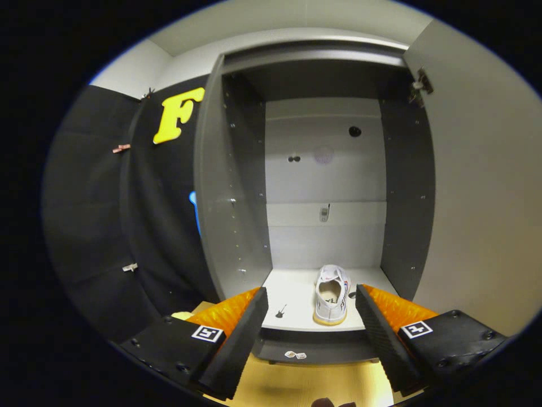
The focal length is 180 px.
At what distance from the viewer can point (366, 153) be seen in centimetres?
45.5

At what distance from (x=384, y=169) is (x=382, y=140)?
10.1 cm

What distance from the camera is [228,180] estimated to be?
0.33 meters

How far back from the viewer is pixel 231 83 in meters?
0.29

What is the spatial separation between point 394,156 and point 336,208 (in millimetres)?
229

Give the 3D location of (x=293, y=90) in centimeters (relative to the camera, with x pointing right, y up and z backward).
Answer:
(4.1, 35.9, -42.0)

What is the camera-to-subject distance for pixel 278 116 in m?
0.51

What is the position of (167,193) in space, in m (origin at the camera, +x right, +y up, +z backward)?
(-0.463, 0.056, -0.727)

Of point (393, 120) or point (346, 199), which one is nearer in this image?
point (393, 120)

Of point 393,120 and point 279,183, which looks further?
point 279,183

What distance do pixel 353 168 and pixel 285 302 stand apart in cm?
43.5

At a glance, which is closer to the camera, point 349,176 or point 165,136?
point 349,176

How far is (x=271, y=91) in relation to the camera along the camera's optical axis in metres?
0.43

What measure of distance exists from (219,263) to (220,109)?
0.949 feet

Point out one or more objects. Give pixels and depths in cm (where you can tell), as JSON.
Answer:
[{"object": "shoe cabinet", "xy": [409, 186], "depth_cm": 29.4}, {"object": "wooden floor", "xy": [307, 384]}, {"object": "white sneaker", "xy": [332, 295], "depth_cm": 32.6}, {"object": "hinge", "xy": [421, 86]}]

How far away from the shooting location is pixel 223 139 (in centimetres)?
30.1

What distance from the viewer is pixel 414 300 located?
8.26 inches

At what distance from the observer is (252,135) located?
0.43 metres
